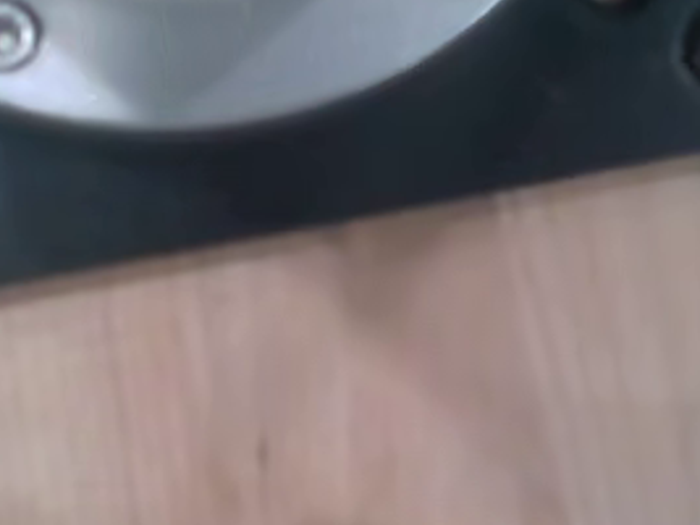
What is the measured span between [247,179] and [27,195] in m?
0.026

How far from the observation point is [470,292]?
20.1cm

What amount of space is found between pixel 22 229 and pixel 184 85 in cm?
2.7

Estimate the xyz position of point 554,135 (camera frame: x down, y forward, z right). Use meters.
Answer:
(-0.016, 0.198, 0.025)

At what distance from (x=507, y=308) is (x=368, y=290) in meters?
0.018

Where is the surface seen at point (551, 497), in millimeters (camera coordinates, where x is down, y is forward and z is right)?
(29, 199, 25)

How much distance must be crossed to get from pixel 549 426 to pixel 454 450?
0.040 feet

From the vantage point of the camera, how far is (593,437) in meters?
0.200

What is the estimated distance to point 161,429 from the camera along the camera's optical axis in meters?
0.196

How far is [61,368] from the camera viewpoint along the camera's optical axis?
0.643 feet

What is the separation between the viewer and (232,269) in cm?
19.9

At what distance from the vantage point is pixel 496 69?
0.197m

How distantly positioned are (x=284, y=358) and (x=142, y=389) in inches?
0.69

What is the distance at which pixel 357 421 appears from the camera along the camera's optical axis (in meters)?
0.198

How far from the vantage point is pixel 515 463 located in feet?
0.654

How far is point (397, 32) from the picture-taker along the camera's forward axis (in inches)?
7.34

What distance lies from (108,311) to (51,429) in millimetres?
16

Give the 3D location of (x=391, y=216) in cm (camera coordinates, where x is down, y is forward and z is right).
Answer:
(-0.6, 20.1, 0.5)
